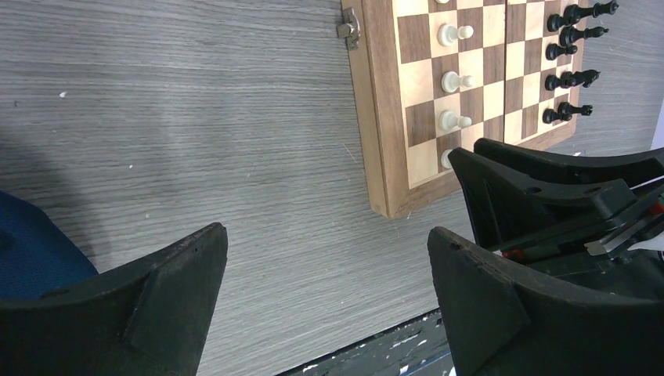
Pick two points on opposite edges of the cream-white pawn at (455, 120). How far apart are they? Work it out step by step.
Actual size ≈ 2.4 cm
Edges: (439, 120), (471, 120)
Size in the image = 471 − 439 = 32 px
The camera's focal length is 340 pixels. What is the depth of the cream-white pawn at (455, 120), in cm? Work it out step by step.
Depth = focal length × actual size ÷ size in the image = 340 × 2.4 ÷ 32 = 25.5 cm
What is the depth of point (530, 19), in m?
0.301
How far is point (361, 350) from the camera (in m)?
0.320
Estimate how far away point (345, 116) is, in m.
0.254
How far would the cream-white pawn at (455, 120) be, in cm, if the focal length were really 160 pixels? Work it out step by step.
Depth = focal length × actual size ÷ size in the image = 160 × 2.4 ÷ 32 = 12.0 cm
